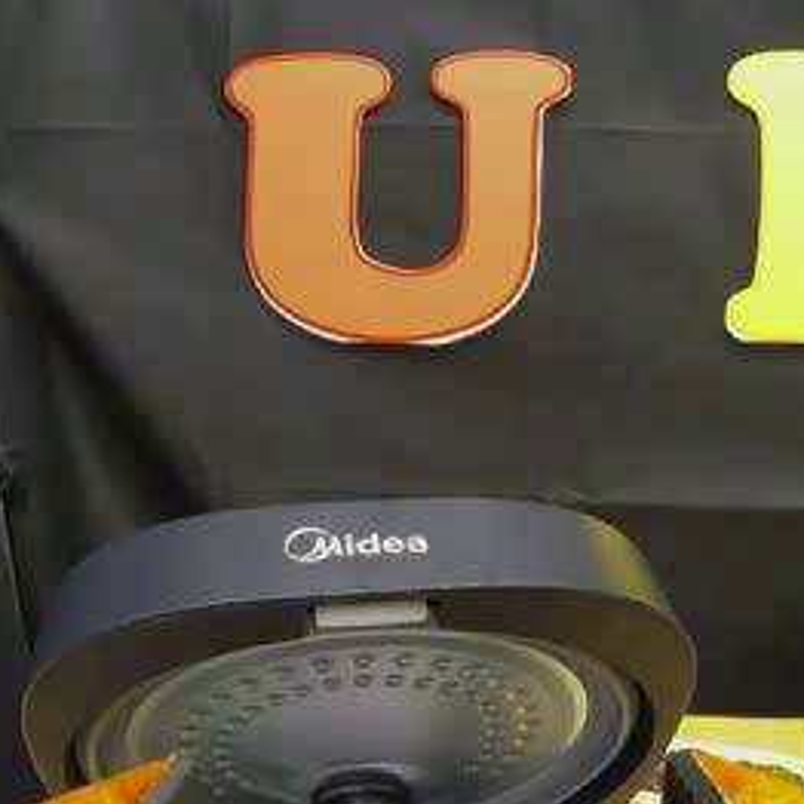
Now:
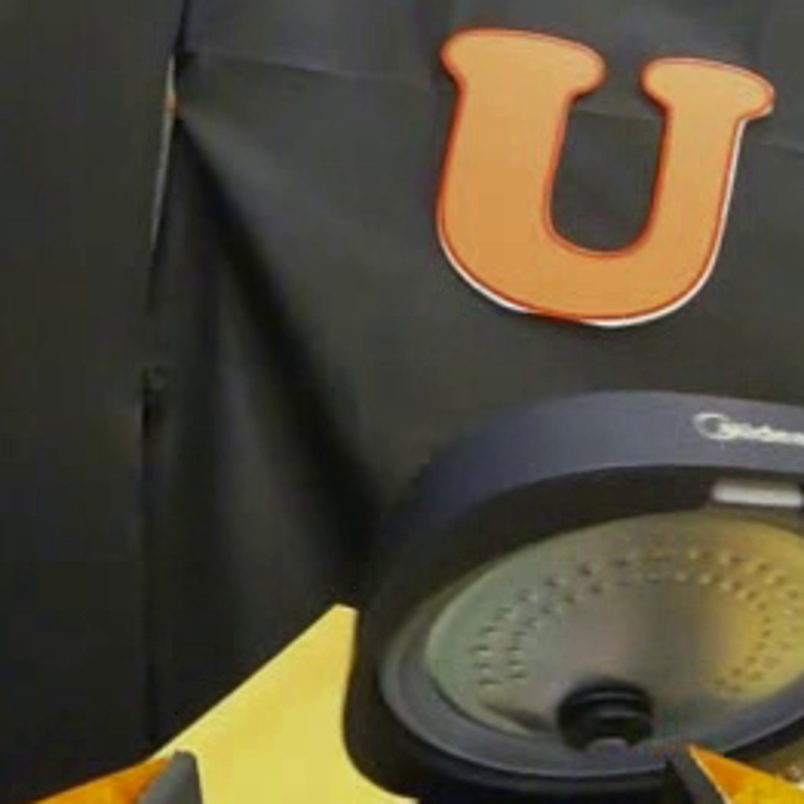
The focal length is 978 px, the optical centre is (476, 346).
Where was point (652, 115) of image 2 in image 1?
[448, 117]
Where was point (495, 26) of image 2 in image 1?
[275, 51]
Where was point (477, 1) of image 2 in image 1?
[254, 28]
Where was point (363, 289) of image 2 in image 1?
[188, 344]
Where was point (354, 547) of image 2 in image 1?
hidden
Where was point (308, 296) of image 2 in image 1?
[136, 356]
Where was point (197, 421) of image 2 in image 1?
[61, 496]
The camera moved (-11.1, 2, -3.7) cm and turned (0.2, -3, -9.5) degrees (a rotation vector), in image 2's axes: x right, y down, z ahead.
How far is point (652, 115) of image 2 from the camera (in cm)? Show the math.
In image 1: (448, 117)
Lens distortion: too large to triangulate
Depth ≈ 89.4 cm
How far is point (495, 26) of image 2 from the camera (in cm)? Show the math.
In image 1: (275, 51)
Lens distortion: too large to triangulate
Depth ≈ 92.2 cm
